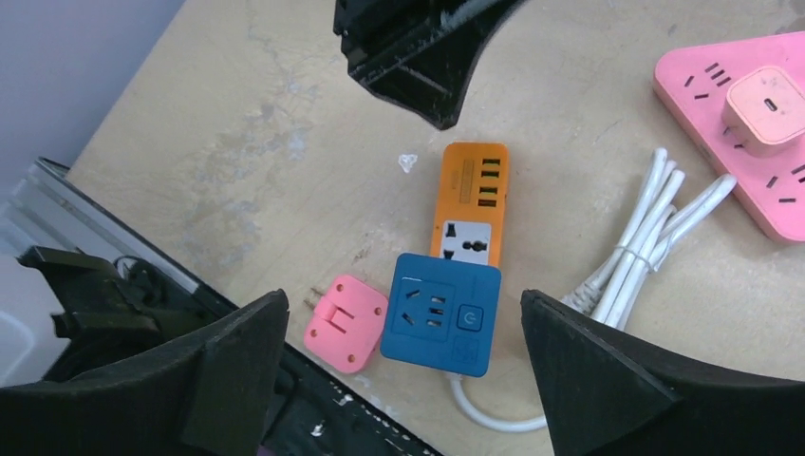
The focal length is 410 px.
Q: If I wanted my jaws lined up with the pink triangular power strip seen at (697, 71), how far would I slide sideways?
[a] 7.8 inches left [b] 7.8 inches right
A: b
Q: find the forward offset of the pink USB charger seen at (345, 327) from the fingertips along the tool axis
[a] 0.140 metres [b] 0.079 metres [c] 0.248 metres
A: b
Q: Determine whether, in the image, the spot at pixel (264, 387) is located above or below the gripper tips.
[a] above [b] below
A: b
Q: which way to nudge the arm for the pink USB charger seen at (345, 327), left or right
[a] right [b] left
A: b
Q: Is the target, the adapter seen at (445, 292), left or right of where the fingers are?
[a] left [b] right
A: b
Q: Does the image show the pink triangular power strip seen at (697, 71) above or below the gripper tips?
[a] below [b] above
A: b
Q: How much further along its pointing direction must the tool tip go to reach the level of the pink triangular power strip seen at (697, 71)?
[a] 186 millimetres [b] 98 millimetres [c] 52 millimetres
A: a
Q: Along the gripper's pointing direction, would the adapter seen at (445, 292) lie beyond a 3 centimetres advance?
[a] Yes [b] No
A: a
